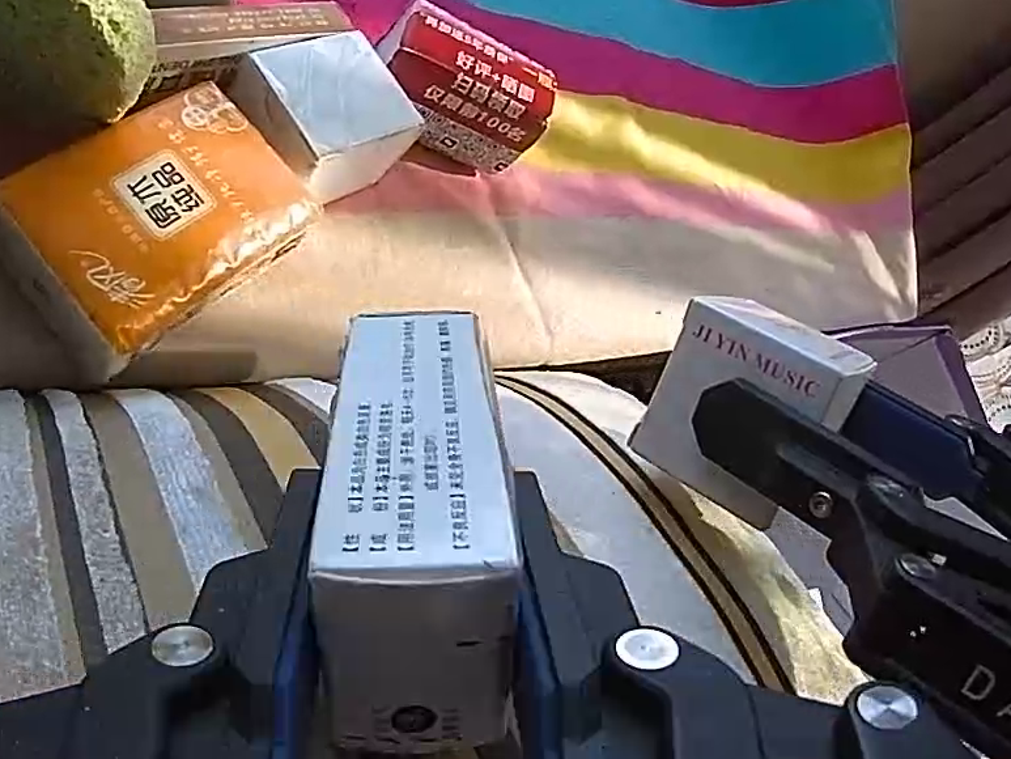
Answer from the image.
1. If every pixel's y were replaced by height minus y, which side would the green sponge land on, left or right?
(A) left
(B) right
A
2. If the green sponge gets towed away from the middle of the image, which side goes last, left or right?
(A) right
(B) left
A
